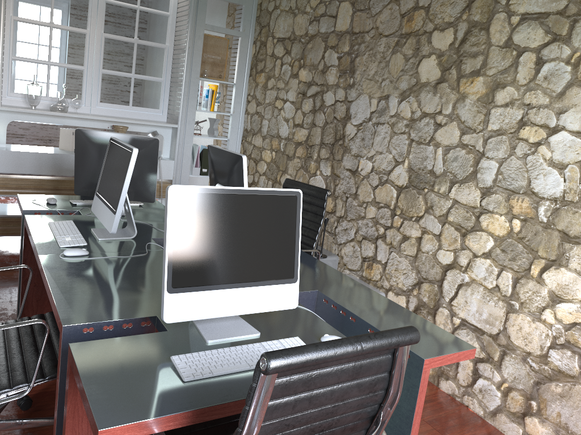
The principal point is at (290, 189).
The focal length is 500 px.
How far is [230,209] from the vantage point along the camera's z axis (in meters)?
1.61

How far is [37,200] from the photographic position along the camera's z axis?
3102 millimetres

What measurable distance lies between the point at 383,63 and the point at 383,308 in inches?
76.6

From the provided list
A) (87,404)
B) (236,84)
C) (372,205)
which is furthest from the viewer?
(236,84)

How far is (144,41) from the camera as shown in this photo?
4824 mm

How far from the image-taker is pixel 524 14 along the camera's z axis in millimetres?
2573

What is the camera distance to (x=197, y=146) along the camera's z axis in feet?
16.5

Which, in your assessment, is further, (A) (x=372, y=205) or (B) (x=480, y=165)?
(A) (x=372, y=205)

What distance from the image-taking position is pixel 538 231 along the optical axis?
97.2 inches

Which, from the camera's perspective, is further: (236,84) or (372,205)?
(236,84)

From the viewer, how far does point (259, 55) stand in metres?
4.93

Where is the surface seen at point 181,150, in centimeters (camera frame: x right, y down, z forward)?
(-106, -38, 487)

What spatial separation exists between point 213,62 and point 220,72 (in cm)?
12

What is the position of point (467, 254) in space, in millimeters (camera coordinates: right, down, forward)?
(988, 362, 2809)

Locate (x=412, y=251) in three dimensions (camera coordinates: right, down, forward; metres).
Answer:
(0.77, 0.39, 3.16)

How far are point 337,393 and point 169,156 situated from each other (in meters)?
4.19

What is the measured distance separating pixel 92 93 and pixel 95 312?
11.4ft

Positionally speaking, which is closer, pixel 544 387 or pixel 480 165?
pixel 544 387

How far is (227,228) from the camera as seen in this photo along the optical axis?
1.61 meters

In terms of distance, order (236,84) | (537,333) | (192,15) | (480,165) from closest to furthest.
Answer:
1. (537,333)
2. (480,165)
3. (192,15)
4. (236,84)

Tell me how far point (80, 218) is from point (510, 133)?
2.38 meters

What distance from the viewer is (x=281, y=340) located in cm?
162

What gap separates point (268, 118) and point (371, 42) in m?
1.48
